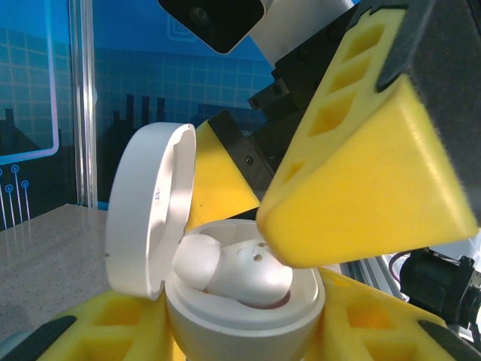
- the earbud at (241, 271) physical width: 1.4 cm.
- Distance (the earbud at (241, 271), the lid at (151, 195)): 2.9 cm.
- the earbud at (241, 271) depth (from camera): 7.2 cm.
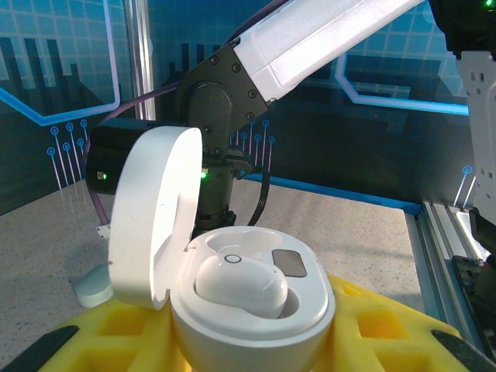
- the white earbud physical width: 1.3 cm.
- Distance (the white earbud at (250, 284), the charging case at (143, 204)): 3.0 cm.
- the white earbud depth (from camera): 6.9 cm.
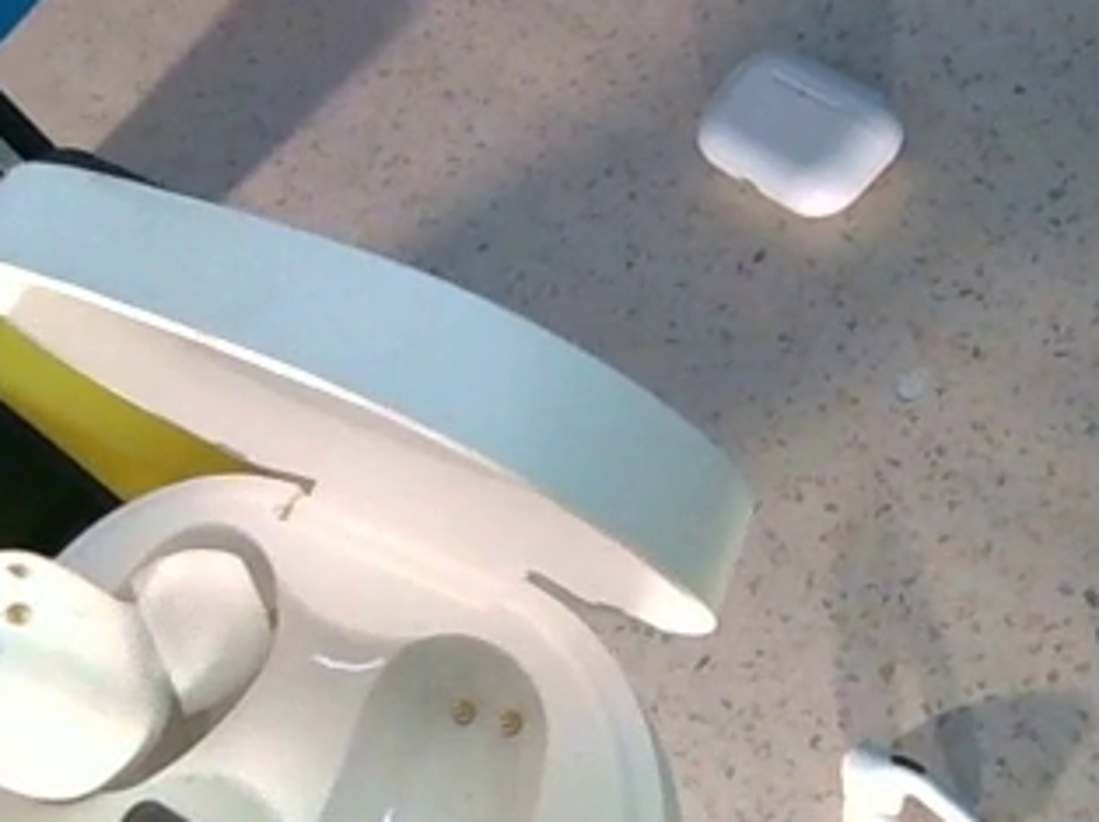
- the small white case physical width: 5.6 cm.
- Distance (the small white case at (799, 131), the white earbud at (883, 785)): 18.8 cm.
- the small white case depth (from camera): 41.2 cm.
